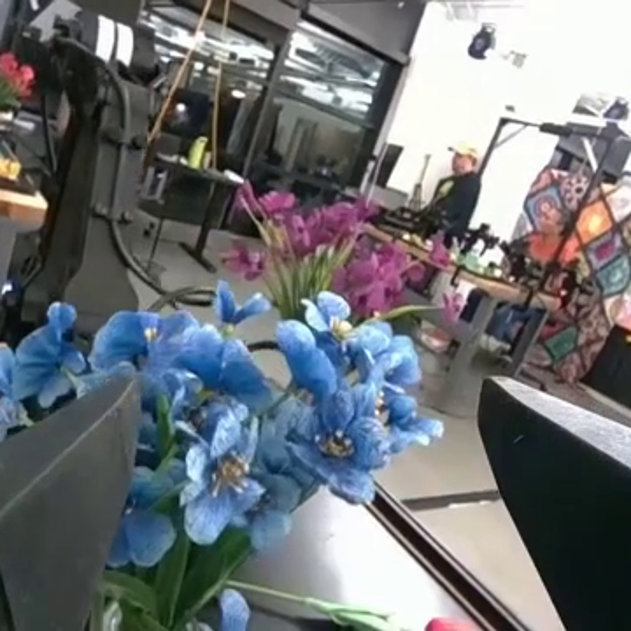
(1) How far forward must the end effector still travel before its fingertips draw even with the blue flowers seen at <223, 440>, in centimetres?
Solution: Approximately 3.9 cm.
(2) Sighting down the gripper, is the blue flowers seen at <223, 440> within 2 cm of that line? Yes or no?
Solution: No.
